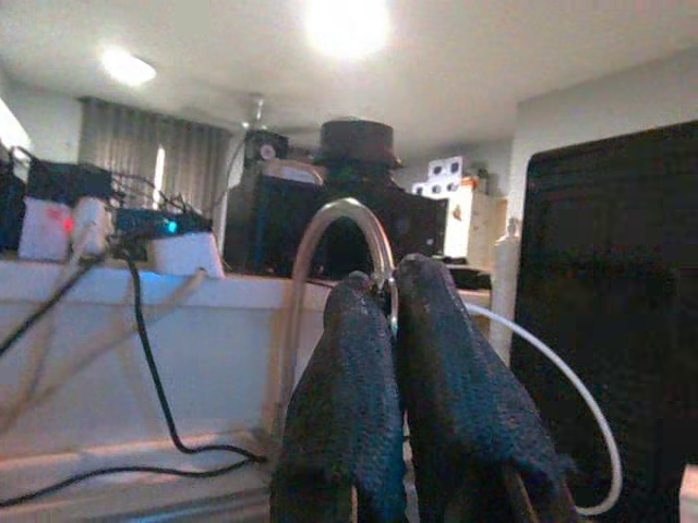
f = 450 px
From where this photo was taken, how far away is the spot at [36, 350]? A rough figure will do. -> Approx. 43 cm.
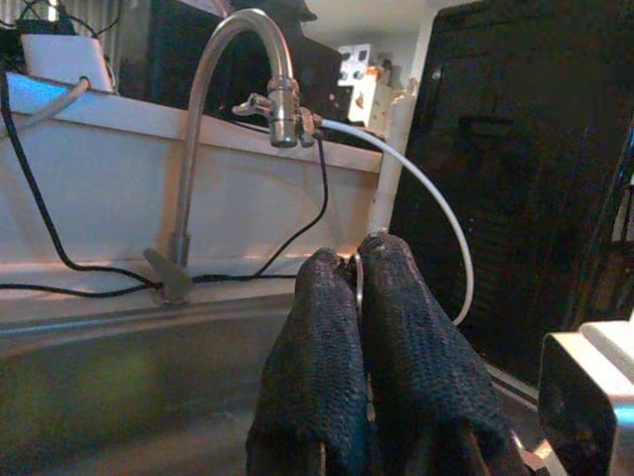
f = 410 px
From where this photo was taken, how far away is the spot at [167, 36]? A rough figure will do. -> Approx. 52 cm.
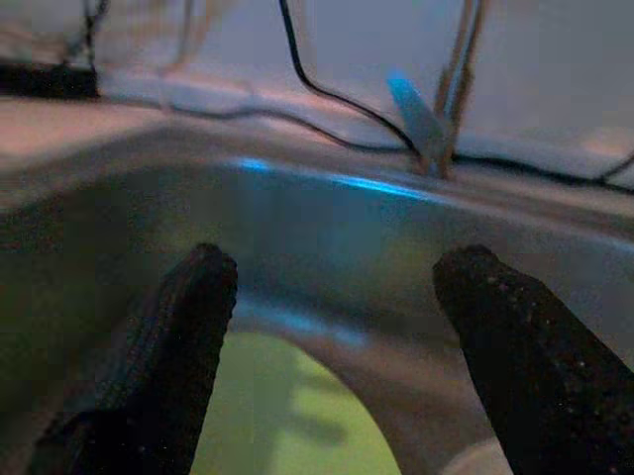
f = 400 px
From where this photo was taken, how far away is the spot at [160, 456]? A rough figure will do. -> Approx. 6 cm.
